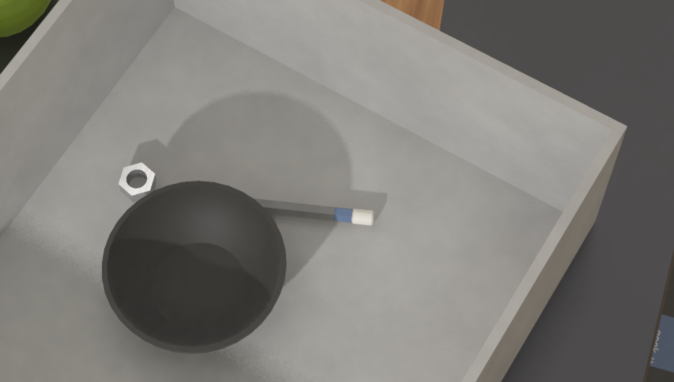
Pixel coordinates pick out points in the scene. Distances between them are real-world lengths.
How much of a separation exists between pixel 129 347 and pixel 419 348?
0.541 ft

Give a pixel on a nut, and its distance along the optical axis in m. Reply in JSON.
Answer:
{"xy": [133, 173], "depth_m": 0.947}

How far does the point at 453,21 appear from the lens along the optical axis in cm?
100.2

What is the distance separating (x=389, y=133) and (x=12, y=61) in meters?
0.24

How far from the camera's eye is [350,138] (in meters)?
0.96

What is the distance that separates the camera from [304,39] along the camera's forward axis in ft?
3.09

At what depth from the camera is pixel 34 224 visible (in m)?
0.94

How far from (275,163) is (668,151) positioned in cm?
23.8

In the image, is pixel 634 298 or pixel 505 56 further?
pixel 505 56

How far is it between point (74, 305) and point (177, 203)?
0.08 metres

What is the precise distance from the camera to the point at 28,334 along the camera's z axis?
0.91m

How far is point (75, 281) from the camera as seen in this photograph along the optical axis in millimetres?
923

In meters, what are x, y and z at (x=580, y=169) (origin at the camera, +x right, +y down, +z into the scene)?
(0.135, -0.012, 0.885)

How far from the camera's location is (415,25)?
2.819 feet

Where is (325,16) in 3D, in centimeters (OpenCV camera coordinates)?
(-0.7, -9.9, 90.3)

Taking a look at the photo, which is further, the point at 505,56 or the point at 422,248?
the point at 505,56

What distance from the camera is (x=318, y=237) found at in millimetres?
934
